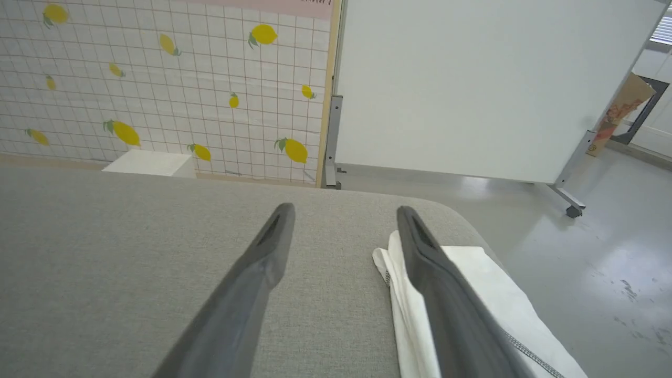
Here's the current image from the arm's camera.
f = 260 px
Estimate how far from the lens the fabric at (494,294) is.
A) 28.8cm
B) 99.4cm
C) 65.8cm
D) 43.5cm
A
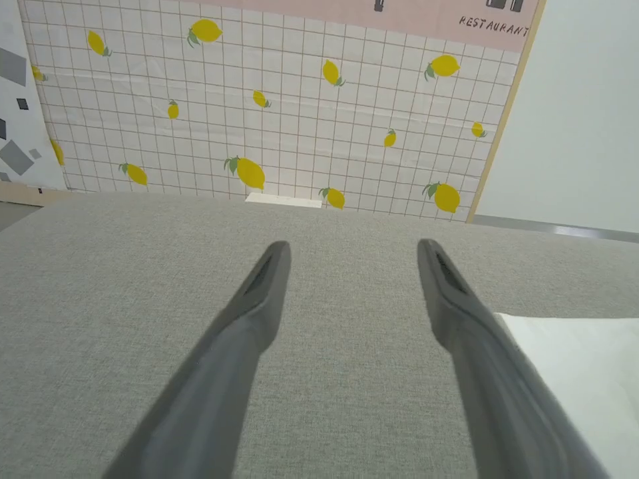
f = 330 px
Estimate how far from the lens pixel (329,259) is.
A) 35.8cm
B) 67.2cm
A
